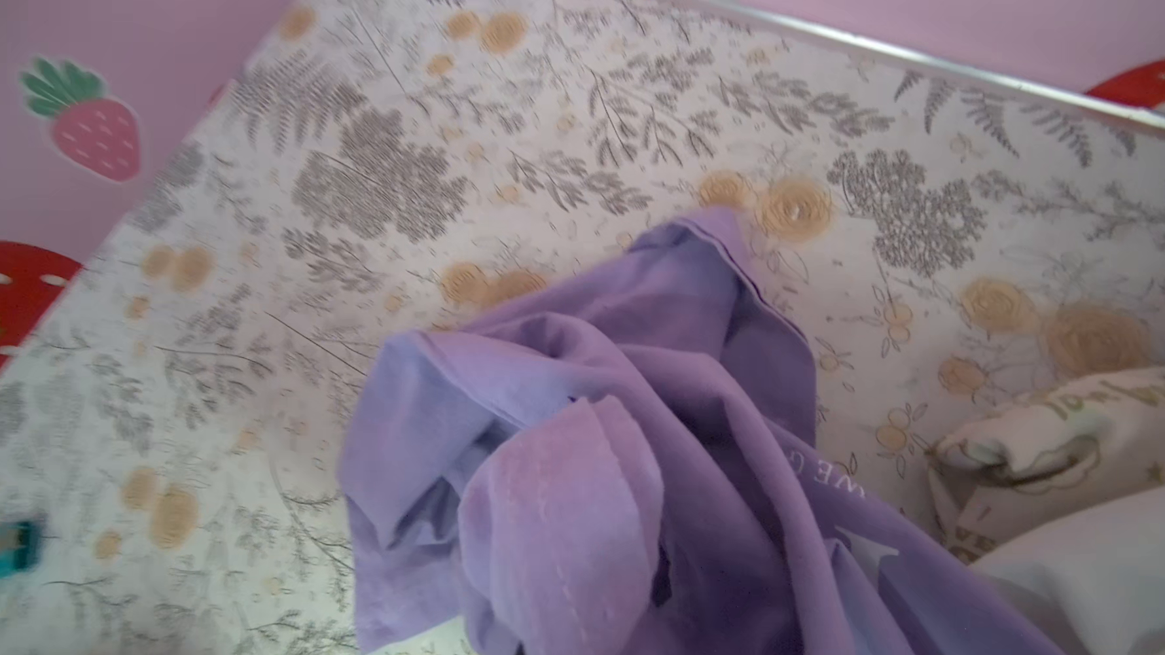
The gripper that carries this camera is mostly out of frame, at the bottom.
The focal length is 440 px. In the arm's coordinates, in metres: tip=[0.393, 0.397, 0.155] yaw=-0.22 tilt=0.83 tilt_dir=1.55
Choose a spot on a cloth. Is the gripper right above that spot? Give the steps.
Cloth: pixel (1054, 453)
Where the gripper would land: (619, 585)
Error right in the picture ~ 0.165 m
Error up in the picture ~ 0.046 m
Picture right, in the arm's axes = (cos(yaw), sin(yaw)) = (cos(-0.22), sin(-0.22)) = (0.976, -0.218)
Picture up, in the arm's axes = (-sin(yaw), cos(yaw)) = (0.218, 0.976)
Move = error right * picture right + error up * picture up = 0.165 * (0.976, -0.218) + 0.046 * (0.218, 0.976) = (0.171, 0.009) m
Goal = tip + move = (0.393, 0.397) + (0.171, 0.009) = (0.564, 0.406) m
Distance to move = sqrt(0.171**2 + 0.009**2) = 0.171 m
Lined up (within 0.02 m)? 0.171 >= 0.02, so no
